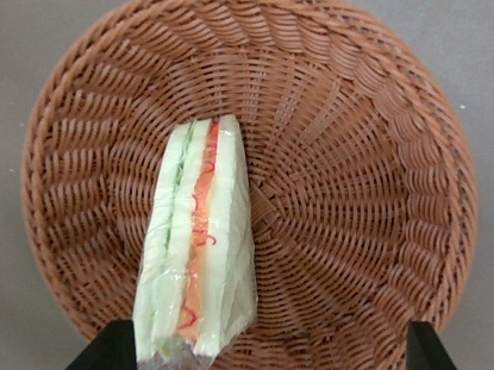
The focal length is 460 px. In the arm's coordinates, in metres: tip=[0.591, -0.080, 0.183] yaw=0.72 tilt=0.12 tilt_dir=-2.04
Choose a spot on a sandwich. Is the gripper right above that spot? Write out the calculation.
Sandwich: at (195, 244)
Spot straight below the gripper: (315, 206)
Error right in the picture ≈ -0.060 m
Error up in the picture ≈ -0.002 m
Picture right, in the arm's axes = (cos(yaw), sin(yaw)) = (cos(0.72), sin(0.72)) = (0.752, 0.659)
Picture up, in the arm's axes = (-sin(yaw), cos(yaw)) = (-0.659, 0.752)
Move = error right × picture right + error up × picture up = -0.060 × (0.752, 0.659) + (-0.002) × (-0.659, 0.752) = (-0.044, -0.041) m
Target = tip + move = (0.591, -0.080) + (-0.044, -0.041) = (0.547, -0.121) m
Distance to move = √((-0.044)² + (-0.041)²) = 0.060 m
Lined up (within 0.02 m)? 0.060 ≥ 0.02, so no
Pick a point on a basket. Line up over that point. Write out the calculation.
Basket: at (343, 101)
Spot straight below the gripper: (315, 206)
Error right in the picture ≈ 0.019 m
Error up in the picture ≈ 0.072 m
Picture right, in the arm's axes = (cos(yaw), sin(yaw)) = (cos(0.72), sin(0.72)) = (0.752, 0.659)
Picture up, in the arm's axes = (-sin(yaw), cos(yaw)) = (-0.659, 0.752)
Move = error right × picture right + error up × picture up = 0.019 × (0.752, 0.659) + 0.072 × (-0.659, 0.752) = (-0.033, 0.067) m
Target = tip + move = (0.591, -0.080) + (-0.033, 0.067) = (0.558, -0.013) m
Distance to move = √((-0.033)² + 0.067²) = 0.075 m
Lined up before moving (within 0.02 m)? 0.075 ≥ 0.02, so no
